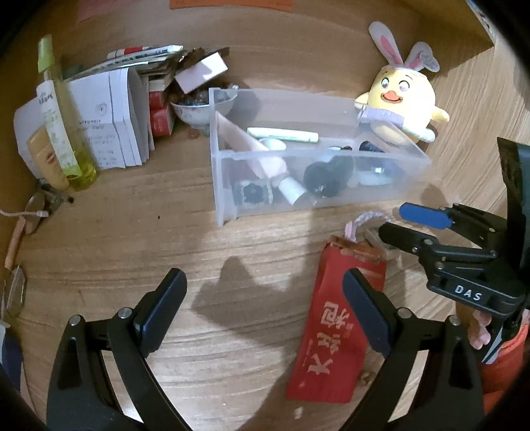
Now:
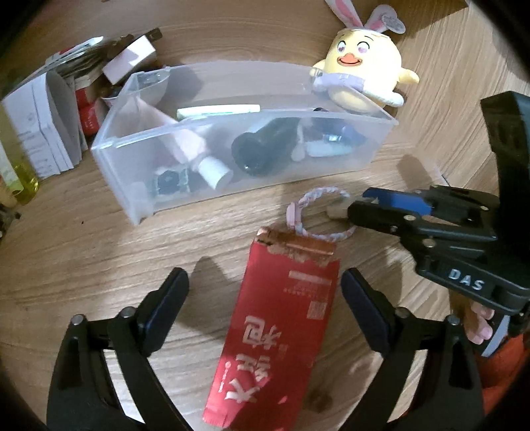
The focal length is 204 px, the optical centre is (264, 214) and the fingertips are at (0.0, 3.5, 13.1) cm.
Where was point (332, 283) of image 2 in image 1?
[382, 277]
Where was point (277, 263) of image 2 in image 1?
[346, 262]
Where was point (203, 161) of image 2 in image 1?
[285, 180]
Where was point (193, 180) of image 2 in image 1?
[275, 195]
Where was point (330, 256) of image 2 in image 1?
[380, 258]
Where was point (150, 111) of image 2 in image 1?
[229, 127]
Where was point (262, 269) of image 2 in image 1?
[336, 266]
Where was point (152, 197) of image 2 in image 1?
[237, 204]
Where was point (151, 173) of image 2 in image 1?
[237, 183]
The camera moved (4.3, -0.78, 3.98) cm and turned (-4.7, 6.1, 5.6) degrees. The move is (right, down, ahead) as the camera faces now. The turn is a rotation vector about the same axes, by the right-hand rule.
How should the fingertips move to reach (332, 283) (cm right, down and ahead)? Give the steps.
Match in image 1: (382, 277)
Lens distortion: too large to triangulate
Depth ≈ 11.1 cm
Right of the camera ≈ 4.0 cm
Down from the camera ≈ 4.1 cm
Offset = (right, down, depth) − fingertips = (4.0, 4.1, 11.1) − (0.0, 3.5, 13.1) = (4.0, 0.6, -2.0) cm
Between the fingers? maybe
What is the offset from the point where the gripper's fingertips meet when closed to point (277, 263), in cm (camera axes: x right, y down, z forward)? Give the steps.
Match in image 1: (346, 262)
Lens distortion: too large to triangulate
Depth ≈ 11.3 cm
Right of the camera = (x − centre x) × depth / focal length = (277 − 264) × 11.3 / 204 = 0.7 cm
Down from the camera = (y − centre y) × depth / focal length = (263 − 214) × 11.3 / 204 = 2.7 cm
Offset = (right, down, depth) − fingertips = (0.7, 2.7, 11.3) − (0.0, 3.5, 13.1) = (0.7, -0.8, -1.8) cm
Between the fingers? maybe
